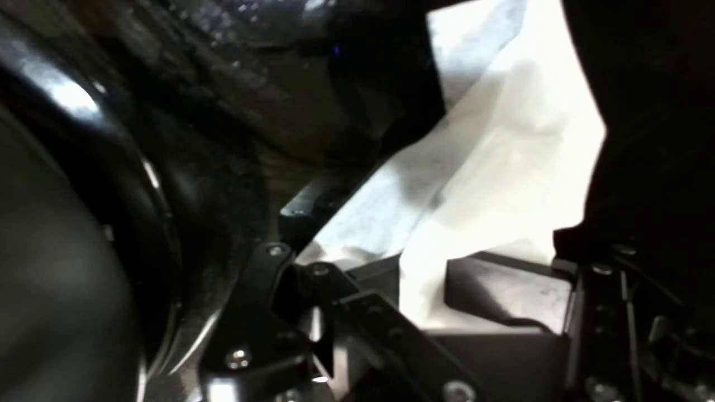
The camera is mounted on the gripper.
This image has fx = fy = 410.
How far is the black stovetop seen at x=312, y=100 away from the napkin seen at x=514, y=144?
~6.8 cm.
Could you check if the black stovetop seen at x=312, y=100 is closer to the camera than 8.1 cm? Write 1 for yes and 0 for no.
0
How do the napkin seen at x=514, y=144 and the spot at x=354, y=283 compare, which is closer to the camera?
The spot at x=354, y=283.
What's the distance between the spot at x=138, y=120 and the spot at x=589, y=25?
~14.6 cm.
Checking: how far is the spot at x=589, y=25 from my camera right now?
~12.3 cm.
What is the true 3D distance from the spot at x=354, y=283 to the spot at x=200, y=164?
~7.3 cm.
Could you estimate how far the spot at x=617, y=178 is from the camera?
~14.2 cm.
